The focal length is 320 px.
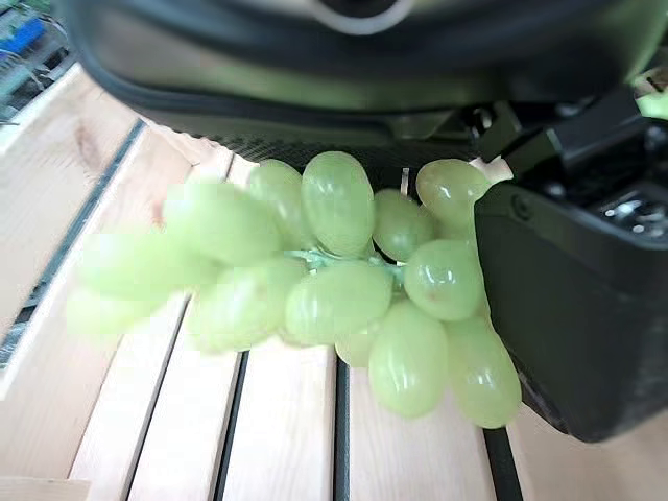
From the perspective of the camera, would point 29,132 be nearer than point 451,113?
No

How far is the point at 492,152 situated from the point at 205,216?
0.211 feet

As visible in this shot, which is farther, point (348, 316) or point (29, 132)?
point (29, 132)

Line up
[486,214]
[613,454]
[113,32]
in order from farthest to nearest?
[613,454], [486,214], [113,32]

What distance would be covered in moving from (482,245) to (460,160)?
0.083 ft

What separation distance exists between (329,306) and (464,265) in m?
0.035

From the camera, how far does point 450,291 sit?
77 mm

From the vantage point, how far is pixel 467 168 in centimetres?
8.8

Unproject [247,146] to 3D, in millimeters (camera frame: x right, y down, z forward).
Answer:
(-25, -27, 77)

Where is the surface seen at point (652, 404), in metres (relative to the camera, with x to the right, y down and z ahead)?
(0.055, 0.026, 0.057)

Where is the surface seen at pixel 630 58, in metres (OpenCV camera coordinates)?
(0.042, -0.030, 0.048)

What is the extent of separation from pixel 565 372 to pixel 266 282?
0.069 metres

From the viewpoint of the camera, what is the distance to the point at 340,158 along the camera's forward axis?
78 millimetres

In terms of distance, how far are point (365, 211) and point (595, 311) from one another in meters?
0.051

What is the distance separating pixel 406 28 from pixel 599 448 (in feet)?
0.524

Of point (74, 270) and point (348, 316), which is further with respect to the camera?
point (74, 270)

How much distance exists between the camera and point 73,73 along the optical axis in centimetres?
29.0

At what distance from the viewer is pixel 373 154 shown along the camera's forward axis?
82 mm

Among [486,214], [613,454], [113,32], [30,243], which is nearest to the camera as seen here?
[113,32]

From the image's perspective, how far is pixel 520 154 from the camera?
6.1 cm

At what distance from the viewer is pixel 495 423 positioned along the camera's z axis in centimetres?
8.5

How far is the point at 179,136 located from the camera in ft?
1.146

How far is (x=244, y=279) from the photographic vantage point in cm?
8.1
